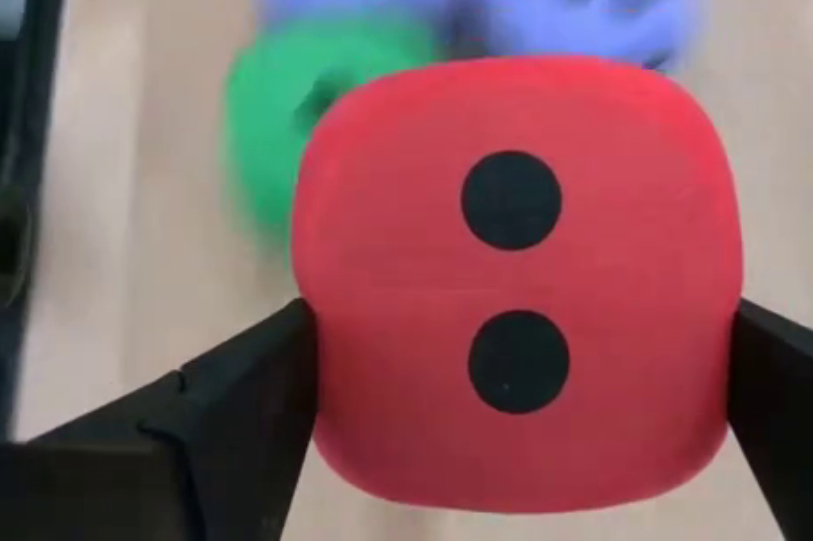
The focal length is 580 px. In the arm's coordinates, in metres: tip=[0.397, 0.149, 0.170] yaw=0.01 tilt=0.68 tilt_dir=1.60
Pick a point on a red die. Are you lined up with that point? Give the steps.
Red die: pixel (519, 281)
Spot straight below the gripper: (513, 318)
Error right in the image ≈ -0.001 m
Error up in the image ≈ 0.003 m
Image right, in the arm's axes = (cos(yaw), sin(yaw)) = (cos(0.01), sin(0.01)) = (1.000, 0.010)
Image up, in the arm's axes = (-sin(yaw), cos(yaw)) = (-0.010, 1.000)
Move = error right * image right + error up * image up = -0.001 * (1.000, 0.010) + 0.003 * (-0.010, 1.000) = (-0.001, 0.003) m
New position = tip + move = (0.397, 0.149) + (-0.001, 0.003) = (0.396, 0.152) m
Length of the move = sqrt((-0.001)^2 + 0.003^2) = 0.003 m
Lined up (within 0.02 m)? 0.003 < 0.02, so yes
